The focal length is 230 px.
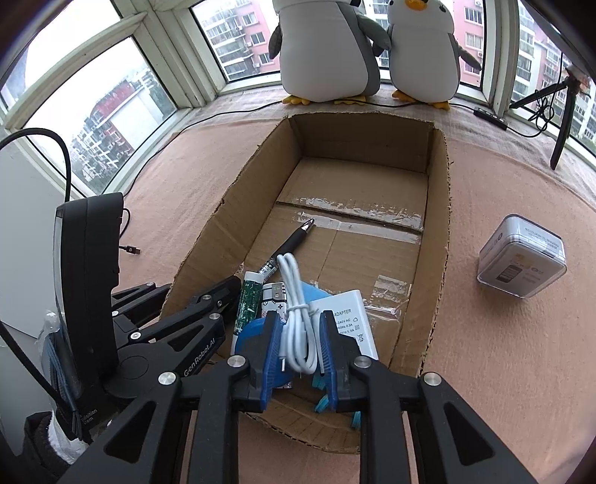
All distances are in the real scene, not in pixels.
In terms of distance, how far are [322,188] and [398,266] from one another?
11.4 centimetres

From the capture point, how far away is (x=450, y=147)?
0.231 meters

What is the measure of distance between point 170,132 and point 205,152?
242 mm

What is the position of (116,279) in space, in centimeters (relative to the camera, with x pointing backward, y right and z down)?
(-7.5, -7.7, 0.9)

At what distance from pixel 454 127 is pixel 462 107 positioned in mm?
99

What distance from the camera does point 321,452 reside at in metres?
0.131

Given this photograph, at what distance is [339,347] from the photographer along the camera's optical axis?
8.7 centimetres

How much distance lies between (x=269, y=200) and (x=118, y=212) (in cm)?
17.9

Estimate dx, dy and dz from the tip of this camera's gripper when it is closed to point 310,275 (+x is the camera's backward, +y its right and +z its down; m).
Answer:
(-0.068, 0.009, -0.022)

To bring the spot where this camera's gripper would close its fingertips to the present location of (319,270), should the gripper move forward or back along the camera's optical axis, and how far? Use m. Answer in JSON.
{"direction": "forward", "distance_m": 0.068}

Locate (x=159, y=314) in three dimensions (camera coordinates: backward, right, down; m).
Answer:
(-0.160, -0.114, 0.046)

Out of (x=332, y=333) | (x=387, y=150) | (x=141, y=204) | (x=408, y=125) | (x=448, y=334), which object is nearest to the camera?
(x=332, y=333)

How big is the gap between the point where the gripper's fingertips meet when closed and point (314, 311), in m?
0.013

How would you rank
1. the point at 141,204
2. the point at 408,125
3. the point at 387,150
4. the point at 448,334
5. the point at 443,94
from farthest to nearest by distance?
the point at 141,204 → the point at 443,94 → the point at 387,150 → the point at 408,125 → the point at 448,334

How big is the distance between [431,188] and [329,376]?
19.3 centimetres

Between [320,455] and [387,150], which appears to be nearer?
[320,455]

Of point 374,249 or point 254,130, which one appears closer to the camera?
point 374,249

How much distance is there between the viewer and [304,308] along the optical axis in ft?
0.418

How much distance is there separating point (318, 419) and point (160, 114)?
2.359 ft

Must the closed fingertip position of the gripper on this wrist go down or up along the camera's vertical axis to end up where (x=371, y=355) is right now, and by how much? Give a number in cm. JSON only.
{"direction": "down", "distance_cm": 2.0}

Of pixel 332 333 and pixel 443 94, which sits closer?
pixel 332 333

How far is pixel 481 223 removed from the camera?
17.9 cm

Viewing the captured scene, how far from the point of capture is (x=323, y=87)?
306 mm

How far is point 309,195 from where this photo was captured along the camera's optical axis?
9.23 inches

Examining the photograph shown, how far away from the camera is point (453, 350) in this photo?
0.142 meters

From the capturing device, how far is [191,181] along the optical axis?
32.1 centimetres

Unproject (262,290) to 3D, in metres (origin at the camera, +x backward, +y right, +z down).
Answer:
(-0.181, -0.030, 0.026)
